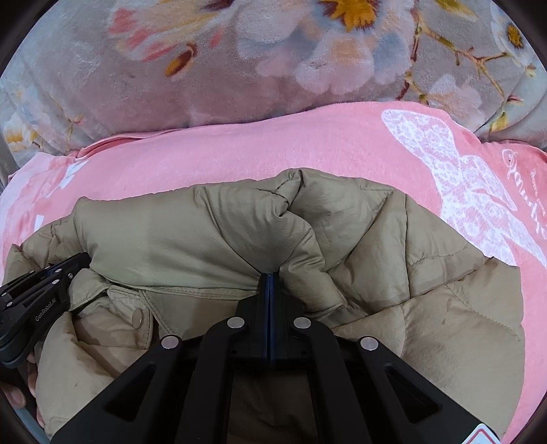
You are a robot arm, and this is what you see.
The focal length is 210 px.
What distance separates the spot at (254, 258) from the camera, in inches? 4.2in.
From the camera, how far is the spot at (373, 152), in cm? 18.0cm.
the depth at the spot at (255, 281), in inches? 4.4in.
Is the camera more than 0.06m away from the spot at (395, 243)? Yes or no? Yes.
